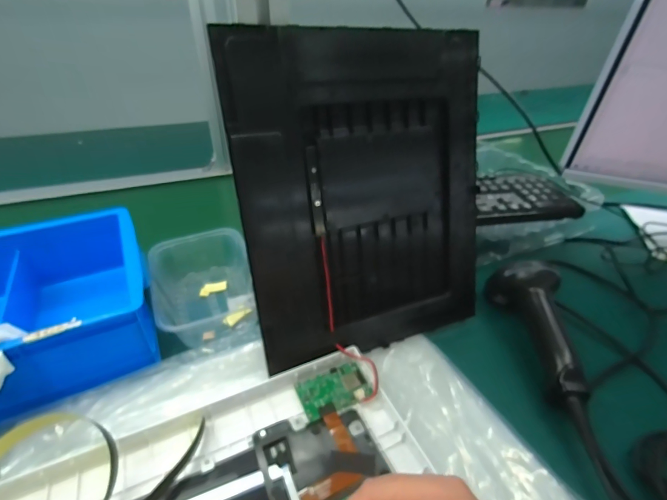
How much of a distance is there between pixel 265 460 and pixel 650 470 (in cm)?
30.7

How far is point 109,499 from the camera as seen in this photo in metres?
0.251

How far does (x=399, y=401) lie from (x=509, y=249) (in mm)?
314

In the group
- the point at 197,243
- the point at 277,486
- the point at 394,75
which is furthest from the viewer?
the point at 197,243

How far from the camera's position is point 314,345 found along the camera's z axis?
0.331m

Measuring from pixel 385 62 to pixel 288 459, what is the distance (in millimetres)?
332

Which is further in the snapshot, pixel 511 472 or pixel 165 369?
pixel 165 369

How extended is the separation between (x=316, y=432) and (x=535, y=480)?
0.567ft

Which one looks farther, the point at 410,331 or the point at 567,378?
the point at 410,331

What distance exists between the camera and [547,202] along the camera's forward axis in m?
0.492

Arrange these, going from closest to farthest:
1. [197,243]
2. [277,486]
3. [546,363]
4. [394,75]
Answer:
[277,486], [394,75], [546,363], [197,243]

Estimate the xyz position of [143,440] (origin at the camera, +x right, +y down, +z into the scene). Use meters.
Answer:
(-0.150, 0.151, 0.280)

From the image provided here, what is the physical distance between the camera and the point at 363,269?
344mm

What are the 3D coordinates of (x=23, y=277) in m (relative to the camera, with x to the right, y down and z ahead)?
(-0.349, 0.031, 0.400)

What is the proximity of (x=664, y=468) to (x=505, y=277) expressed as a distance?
0.202 metres

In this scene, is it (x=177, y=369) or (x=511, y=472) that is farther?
(x=177, y=369)

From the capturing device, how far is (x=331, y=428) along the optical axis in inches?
11.70

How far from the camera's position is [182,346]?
14.42 inches

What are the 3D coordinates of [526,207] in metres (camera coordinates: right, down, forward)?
(0.262, -0.058, 0.482)

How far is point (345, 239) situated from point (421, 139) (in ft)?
0.394

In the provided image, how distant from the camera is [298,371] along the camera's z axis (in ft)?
1.084

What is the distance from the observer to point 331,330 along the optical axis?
338 millimetres

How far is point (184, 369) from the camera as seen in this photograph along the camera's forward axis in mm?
333
